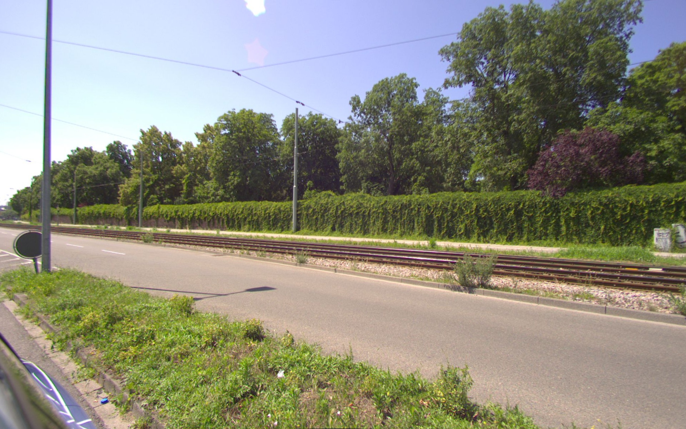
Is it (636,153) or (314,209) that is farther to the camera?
(314,209)

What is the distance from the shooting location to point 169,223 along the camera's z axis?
4568 centimetres

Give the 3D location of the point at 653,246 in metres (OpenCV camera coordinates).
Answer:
(13.99, 1.44, 15.77)

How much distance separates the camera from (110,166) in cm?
7247

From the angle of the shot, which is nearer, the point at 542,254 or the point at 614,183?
the point at 542,254

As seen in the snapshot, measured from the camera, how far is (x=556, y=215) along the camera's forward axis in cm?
1822

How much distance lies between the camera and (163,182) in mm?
53934

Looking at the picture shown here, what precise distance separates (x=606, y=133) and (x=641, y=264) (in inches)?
331

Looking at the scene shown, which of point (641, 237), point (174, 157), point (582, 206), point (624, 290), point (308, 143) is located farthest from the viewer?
point (174, 157)

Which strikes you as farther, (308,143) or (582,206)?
(308,143)

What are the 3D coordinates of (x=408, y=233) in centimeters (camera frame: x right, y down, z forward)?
(466, 131, 2342)

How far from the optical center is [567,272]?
10.2m

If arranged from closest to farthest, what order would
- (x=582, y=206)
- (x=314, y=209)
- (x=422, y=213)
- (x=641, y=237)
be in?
(x=641, y=237) → (x=582, y=206) → (x=422, y=213) → (x=314, y=209)

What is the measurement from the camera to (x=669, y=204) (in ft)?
50.7

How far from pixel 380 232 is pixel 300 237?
5577 millimetres

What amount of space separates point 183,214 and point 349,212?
83.0 ft

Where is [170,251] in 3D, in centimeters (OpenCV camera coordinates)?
(-803, 179, 1717)

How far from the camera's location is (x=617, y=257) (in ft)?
42.3

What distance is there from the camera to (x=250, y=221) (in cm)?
3448

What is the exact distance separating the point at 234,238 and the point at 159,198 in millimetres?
31056

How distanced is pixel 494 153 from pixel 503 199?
6176mm

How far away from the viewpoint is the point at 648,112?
18093mm

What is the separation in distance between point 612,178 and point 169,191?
52426 millimetres
